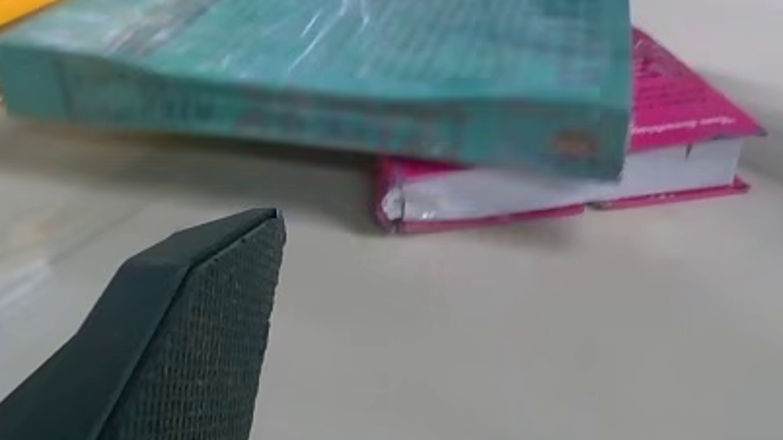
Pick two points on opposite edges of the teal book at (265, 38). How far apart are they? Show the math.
True size ≈ 24.3 cm
Endpoints: (39, 14), (632, 77)
Apparent size = sqrt((632 - 39)^2 + (77 - 14)^2) = 596 px
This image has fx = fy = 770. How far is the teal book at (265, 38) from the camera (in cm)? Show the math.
Distance = focal length * true size / apparent size = 770 * 24.3 / 596 = 31.4 cm
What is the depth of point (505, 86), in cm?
27.7
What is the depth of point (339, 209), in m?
0.297
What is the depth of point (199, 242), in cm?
8.3
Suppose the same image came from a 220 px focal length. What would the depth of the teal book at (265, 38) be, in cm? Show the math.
Distance = focal length * true size / apparent size = 220 * 24.3 / 596 = 9.0 cm
